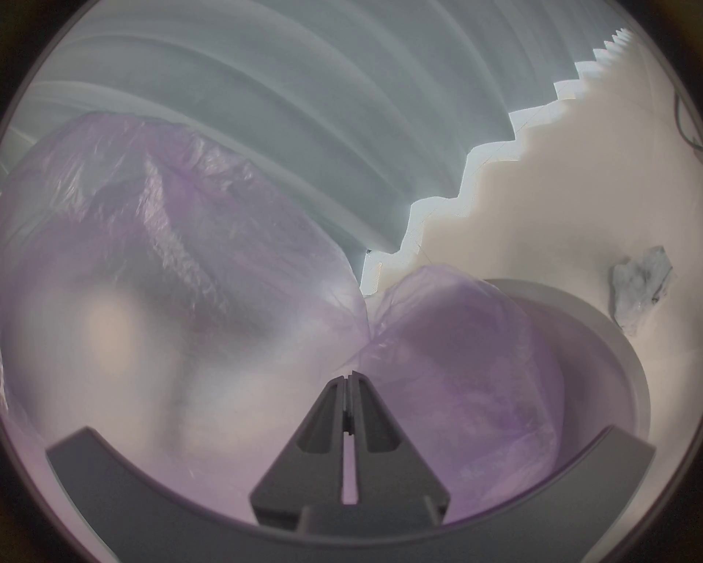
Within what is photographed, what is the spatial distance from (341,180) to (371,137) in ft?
0.357

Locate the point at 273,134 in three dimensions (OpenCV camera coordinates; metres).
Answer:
(-0.130, -0.251, 0.259)

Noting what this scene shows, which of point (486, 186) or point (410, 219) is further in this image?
point (410, 219)

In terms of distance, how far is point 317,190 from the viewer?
323 mm

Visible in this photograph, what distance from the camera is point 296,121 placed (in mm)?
277

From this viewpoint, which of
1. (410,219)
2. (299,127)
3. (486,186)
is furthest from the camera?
(410,219)

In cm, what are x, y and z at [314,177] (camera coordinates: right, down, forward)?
(-6.4, -18.8, 31.5)

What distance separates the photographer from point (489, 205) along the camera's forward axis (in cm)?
33.9

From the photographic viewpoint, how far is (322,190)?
32.6cm

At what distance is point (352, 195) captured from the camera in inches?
14.33

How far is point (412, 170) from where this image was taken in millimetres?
369

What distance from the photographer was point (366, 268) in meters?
0.577

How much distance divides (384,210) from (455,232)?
0.561ft

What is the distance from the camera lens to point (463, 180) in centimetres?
41.3

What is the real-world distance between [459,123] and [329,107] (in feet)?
0.989

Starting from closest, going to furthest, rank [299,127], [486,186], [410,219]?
[299,127]
[486,186]
[410,219]

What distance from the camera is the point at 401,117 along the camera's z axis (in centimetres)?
25.1

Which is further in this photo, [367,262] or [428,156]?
[367,262]

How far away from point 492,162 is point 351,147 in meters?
0.350

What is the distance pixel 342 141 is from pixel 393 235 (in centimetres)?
24.1

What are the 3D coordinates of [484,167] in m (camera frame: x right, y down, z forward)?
(0.337, -0.285, 0.368)

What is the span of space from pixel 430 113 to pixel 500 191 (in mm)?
223

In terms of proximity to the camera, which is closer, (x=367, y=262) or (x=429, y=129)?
(x=429, y=129)
